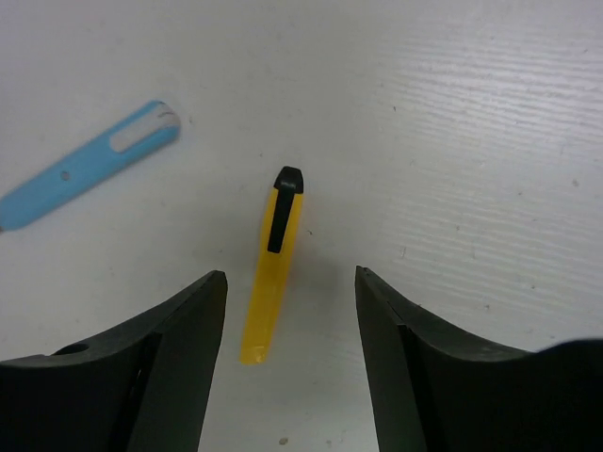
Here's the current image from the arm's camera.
Side to side, the width of the yellow pen seen at [281, 218] is about 0.6 inches.
Measured from the camera, the yellow pen seen at [281, 218] is 6.7 inches away.
Measured from the camera, the light blue pen seen at [152, 127] is 6.8 inches away.
